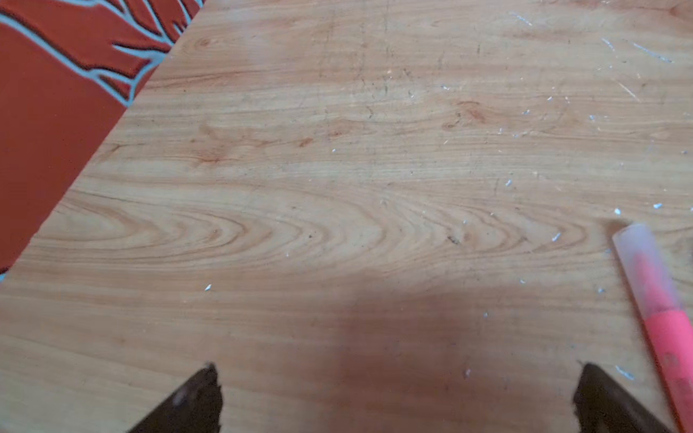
How far does the camera sit from the frosted pen cap at pixel x=642, y=262?
[a] 5.5 in
[b] 8.3 in
-> [a]
Give me the depth of the surface at x=641, y=273.
[a] 3.1 in
[b] 5.5 in
[c] 1.8 in
[d] 9.5 in
-> [b]
Tell me which of the surface at x=59, y=294 and the surface at x=147, y=420 is more distant from the lens.
[a] the surface at x=59, y=294
[b] the surface at x=147, y=420
-> [a]
Given the surface at x=619, y=315 and the surface at x=186, y=93, return the one closer to the camera.
[a] the surface at x=619, y=315
[b] the surface at x=186, y=93
-> [a]
Which is closer to the camera if you compare the surface at x=22, y=89 and the surface at x=287, y=375?
[a] the surface at x=287, y=375
[b] the surface at x=22, y=89
-> [a]
Find the distance between the frosted pen cap at pixel x=642, y=262 and the surface at x=186, y=93.
[a] 23.1 in
[b] 40.4 in
[c] 13.2 in
-> [c]
Report the point-to-point distance between the surface at x=641, y=273 and the surface at x=147, y=420.
[a] 44.2 in
[b] 23.7 in
[c] 12.8 in
[d] 6.8 in
-> [d]
